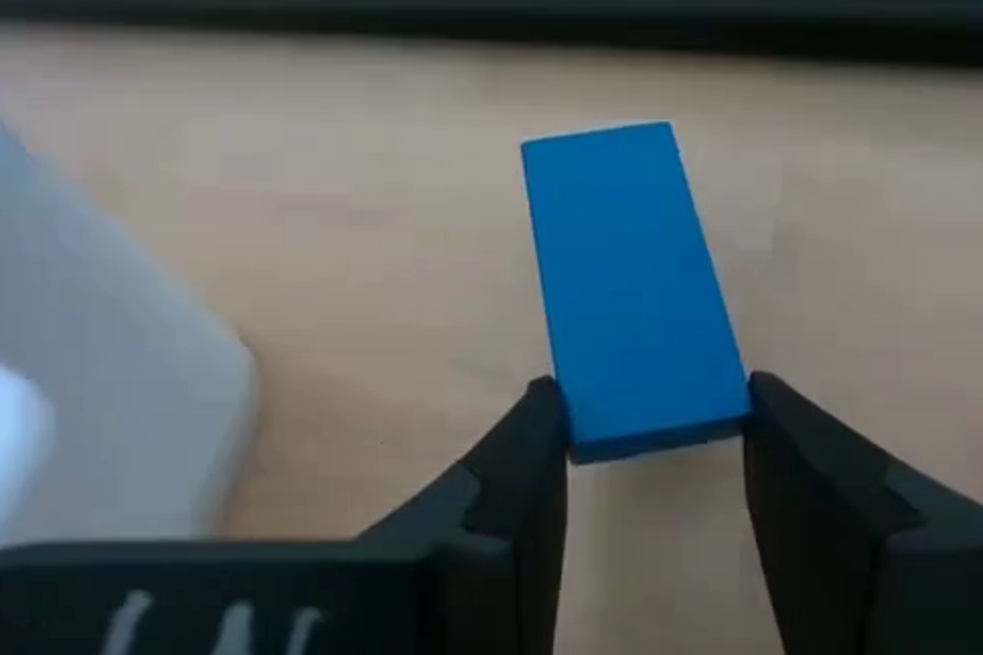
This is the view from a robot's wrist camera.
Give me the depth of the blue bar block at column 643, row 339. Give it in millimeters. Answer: 108 mm
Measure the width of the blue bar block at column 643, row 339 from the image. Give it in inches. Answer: 1 in
